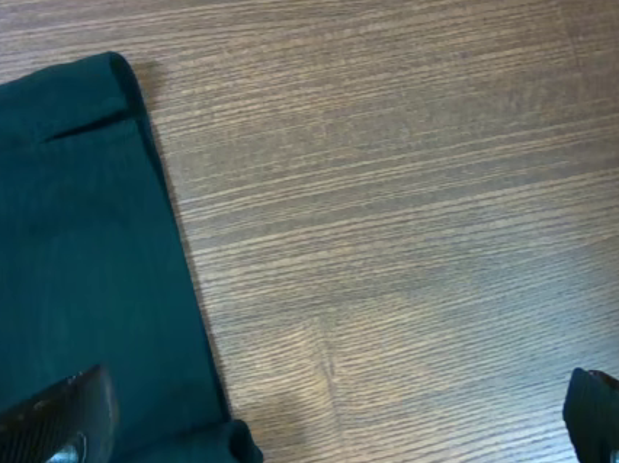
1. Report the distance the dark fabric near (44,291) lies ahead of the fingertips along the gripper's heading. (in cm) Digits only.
11.6
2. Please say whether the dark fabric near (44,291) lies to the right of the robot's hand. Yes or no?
no
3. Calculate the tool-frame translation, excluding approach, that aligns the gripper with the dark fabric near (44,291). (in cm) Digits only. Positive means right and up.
[-14.8, -5.4]
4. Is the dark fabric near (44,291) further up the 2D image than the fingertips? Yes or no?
yes
